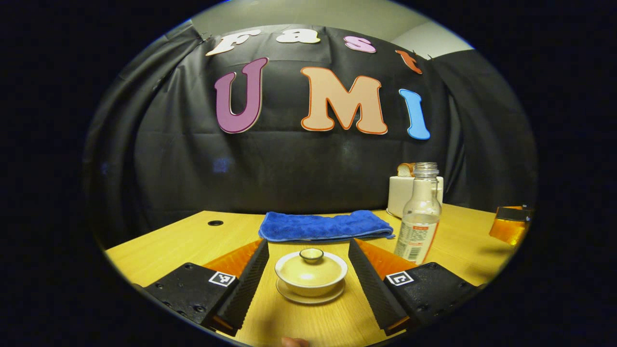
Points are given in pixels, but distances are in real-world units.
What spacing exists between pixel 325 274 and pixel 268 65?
74.4 cm

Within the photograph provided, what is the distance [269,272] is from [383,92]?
775 millimetres

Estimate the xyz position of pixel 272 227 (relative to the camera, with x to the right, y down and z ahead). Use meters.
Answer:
(-0.085, 0.138, 0.345)

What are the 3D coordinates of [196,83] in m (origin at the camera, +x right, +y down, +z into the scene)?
(-0.521, -0.499, 0.442)

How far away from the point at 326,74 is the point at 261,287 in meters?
0.728

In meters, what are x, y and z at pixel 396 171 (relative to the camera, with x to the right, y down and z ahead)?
(0.356, -0.024, 0.544)

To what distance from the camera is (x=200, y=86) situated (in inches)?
17.73

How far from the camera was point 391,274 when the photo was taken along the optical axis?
6.5 centimetres

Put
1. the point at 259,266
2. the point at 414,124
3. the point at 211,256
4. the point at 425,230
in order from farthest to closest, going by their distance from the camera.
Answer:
the point at 414,124, the point at 211,256, the point at 425,230, the point at 259,266

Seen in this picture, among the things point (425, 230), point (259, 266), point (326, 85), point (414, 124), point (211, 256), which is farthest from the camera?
point (414, 124)

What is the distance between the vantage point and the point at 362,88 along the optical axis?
19.64 inches

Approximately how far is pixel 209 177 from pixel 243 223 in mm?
252

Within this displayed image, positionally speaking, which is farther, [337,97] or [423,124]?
[423,124]

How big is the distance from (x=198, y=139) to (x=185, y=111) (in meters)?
0.184

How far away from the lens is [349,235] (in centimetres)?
31.4

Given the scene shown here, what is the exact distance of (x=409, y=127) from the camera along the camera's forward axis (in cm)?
52.9

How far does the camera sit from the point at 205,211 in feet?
1.720

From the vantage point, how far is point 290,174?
1.749ft

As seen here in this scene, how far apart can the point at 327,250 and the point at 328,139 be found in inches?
15.63

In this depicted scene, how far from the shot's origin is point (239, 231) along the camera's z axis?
380mm

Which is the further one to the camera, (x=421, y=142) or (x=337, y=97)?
(x=421, y=142)

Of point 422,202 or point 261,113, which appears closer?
point 422,202

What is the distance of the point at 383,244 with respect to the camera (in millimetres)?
293
